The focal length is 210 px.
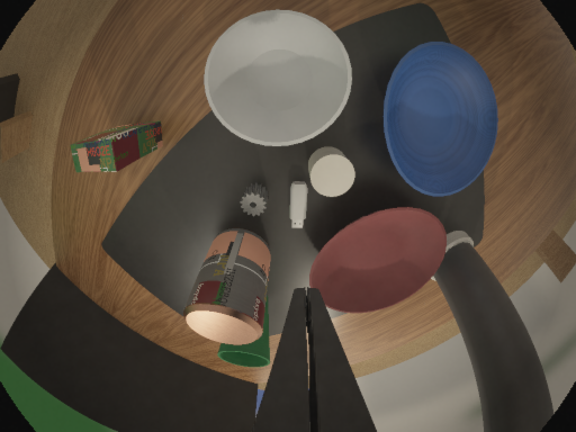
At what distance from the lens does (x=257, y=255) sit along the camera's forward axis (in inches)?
8.08

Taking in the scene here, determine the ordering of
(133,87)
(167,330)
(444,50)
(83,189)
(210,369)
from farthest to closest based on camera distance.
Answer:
1. (210,369)
2. (167,330)
3. (83,189)
4. (133,87)
5. (444,50)

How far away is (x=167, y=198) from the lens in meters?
0.21

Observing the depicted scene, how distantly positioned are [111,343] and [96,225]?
456 mm

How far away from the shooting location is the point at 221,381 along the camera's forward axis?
0.58 meters

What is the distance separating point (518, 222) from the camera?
8.75 inches

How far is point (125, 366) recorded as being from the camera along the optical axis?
14.46 inches

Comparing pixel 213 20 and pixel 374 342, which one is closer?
pixel 213 20

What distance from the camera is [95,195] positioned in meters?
0.21

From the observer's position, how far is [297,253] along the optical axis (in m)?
0.25

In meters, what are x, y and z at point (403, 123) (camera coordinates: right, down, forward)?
(0.109, -0.087, 0.160)

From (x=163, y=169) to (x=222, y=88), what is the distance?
113 millimetres

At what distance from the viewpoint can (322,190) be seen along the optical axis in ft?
0.57

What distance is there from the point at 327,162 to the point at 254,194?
0.07 meters

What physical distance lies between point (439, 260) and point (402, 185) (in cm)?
11.7

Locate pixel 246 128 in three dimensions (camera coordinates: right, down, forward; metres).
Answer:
(-0.032, -0.068, 0.150)

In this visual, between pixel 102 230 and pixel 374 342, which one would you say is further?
pixel 374 342
